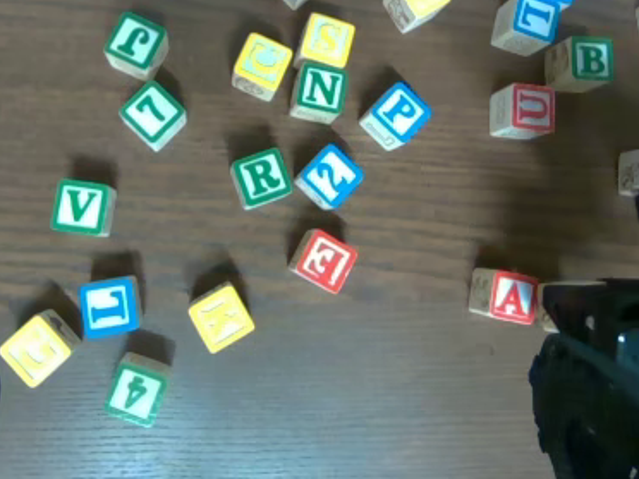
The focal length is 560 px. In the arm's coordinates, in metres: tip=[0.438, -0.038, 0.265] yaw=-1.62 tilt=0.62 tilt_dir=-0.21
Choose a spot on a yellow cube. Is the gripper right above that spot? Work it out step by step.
Yellow cube: at (219, 315)
Going straight down, the gripper lands at: (210, 290)
Offset right in the image ≈ 0.006 m
Offset up in the image ≈ -0.014 m
Image right, in the arm's axes = (cos(yaw), sin(yaw)) = (cos(-1.62), sin(-1.62)) = (-0.049, -0.999)
Image up, in the arm's axes = (-sin(yaw), cos(yaw)) = (0.999, -0.049)
Move = offset right × image right + offset up × image up = 0.006 × (-0.049, -0.999) + (-0.014) × (0.999, -0.049) = (-0.014, -0.005) m
Goal = tip + move = (0.438, -0.038) + (-0.014, -0.005) = (0.424, -0.043) m
Distance to move = √((-0.014)² + (-0.005)²) = 0.015 m
Lined up (within 0.02 m)? 0.015 < 0.02, so yes
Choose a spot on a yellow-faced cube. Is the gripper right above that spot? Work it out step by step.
Yellow-faced cube: at (36, 349)
Going straight down, the gripper lands at: (210, 290)
Offset right in the image ≈ -0.097 m
Offset up in the image ≈ -0.034 m
Image right, in the arm's axes = (cos(yaw), sin(yaw)) = (cos(-1.62), sin(-1.62)) = (-0.049, -0.999)
Image up, in the arm's axes = (-sin(yaw), cos(yaw)) = (0.999, -0.049)
Move = offset right × image right + offset up × image up = -0.097 × (-0.049, -0.999) + (-0.034) × (0.999, -0.049) = (-0.029, 0.099) m
Goal = tip + move = (0.438, -0.038) + (-0.029, 0.099) = (0.409, 0.061) m
Distance to move = √((-0.029)² + 0.099²) = 0.103 m
Lined up (within 0.02 m)? 0.103 ≥ 0.02, so no
